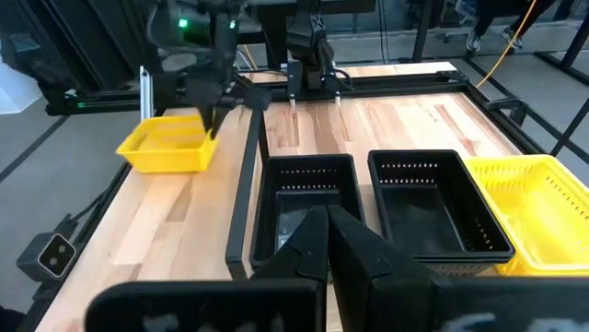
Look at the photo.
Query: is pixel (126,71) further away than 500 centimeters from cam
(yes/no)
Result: no
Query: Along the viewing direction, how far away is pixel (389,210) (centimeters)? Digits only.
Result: 39.1
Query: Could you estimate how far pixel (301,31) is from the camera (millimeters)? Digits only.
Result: 613
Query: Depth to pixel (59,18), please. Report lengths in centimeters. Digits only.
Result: 240.8
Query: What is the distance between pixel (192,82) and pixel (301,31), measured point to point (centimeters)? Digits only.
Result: 29.3
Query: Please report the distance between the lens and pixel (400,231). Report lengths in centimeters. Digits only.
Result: 37.0
